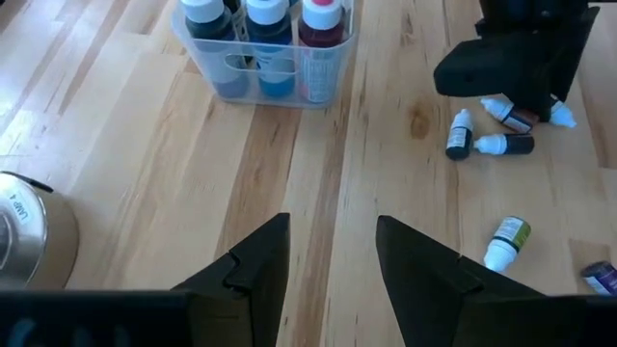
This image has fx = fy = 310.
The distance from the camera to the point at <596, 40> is 33 centimetres.
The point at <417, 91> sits 30 centimetres from the camera.
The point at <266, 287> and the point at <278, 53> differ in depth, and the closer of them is the point at <266, 287>.
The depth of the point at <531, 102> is 26 centimetres.
